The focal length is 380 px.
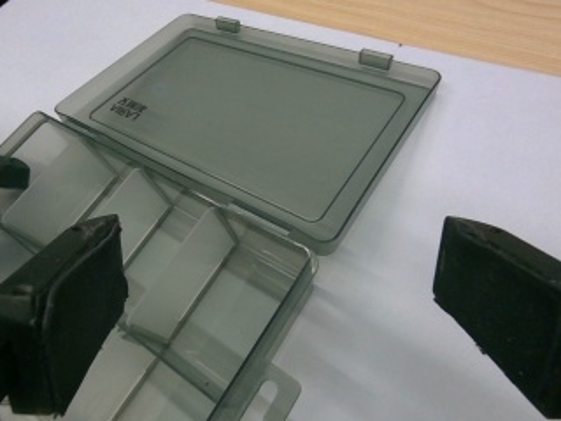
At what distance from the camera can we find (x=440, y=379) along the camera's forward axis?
161 mm

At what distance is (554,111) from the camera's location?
0.213m

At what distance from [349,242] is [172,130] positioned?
134mm

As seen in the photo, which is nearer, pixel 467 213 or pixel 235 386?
pixel 235 386

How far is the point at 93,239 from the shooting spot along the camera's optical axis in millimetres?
75

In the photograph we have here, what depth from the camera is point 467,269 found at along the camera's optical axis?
0.284ft

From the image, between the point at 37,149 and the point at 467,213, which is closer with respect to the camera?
the point at 467,213

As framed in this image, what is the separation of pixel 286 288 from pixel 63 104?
21.2cm

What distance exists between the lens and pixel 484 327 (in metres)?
0.083

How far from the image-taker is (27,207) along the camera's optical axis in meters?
0.190

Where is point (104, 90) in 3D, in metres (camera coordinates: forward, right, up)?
(0.265, -0.128, 0.087)

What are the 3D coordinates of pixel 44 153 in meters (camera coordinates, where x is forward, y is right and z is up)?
(0.228, -0.150, 0.036)

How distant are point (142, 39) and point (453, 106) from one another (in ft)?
0.796

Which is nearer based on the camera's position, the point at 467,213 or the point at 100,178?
the point at 467,213

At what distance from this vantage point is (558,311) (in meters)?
0.067

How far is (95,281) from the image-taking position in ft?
0.237

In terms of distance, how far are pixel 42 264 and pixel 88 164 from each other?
0.552ft

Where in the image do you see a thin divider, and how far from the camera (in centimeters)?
(181, 264), 16.5 centimeters
